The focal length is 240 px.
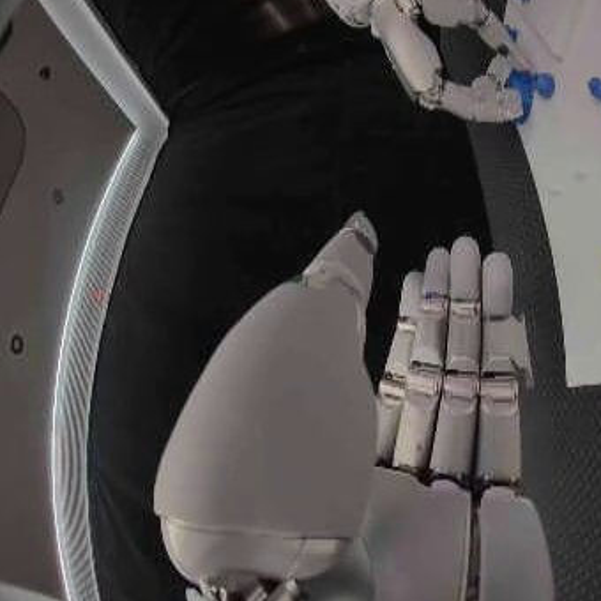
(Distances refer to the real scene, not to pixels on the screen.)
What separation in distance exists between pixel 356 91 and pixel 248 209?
0.709 metres

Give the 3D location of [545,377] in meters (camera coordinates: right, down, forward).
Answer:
(0.266, 0.064, 0.164)

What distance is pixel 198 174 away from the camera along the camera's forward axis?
4.005ft

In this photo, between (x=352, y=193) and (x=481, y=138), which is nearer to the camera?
(x=481, y=138)

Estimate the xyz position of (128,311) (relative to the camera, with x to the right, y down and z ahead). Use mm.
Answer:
(-905, 30, 1093)

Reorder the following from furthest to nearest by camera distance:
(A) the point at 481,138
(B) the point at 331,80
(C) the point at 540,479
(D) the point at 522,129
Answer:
(B) the point at 331,80
(A) the point at 481,138
(D) the point at 522,129
(C) the point at 540,479

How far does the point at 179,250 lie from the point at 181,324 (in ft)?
1.031

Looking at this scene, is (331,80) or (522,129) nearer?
(522,129)

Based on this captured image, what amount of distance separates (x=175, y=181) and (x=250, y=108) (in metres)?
0.548

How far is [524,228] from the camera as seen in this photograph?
0.217 metres

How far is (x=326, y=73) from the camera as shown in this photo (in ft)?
3.780

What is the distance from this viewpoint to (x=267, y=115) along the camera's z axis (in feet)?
3.869

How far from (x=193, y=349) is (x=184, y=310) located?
0.504ft

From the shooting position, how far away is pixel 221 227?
0.999 meters

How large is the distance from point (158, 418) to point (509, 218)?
1.144 metres

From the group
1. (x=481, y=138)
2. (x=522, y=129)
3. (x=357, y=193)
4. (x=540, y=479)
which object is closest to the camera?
(x=540, y=479)

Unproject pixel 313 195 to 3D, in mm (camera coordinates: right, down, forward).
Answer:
(43, -317, 874)

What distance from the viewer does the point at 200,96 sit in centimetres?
146.8

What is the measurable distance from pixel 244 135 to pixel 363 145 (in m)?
0.677

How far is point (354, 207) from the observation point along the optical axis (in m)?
0.780

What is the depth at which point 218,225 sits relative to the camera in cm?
101.2

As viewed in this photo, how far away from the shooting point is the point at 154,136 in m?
1.487

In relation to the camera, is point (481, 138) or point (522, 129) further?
point (481, 138)
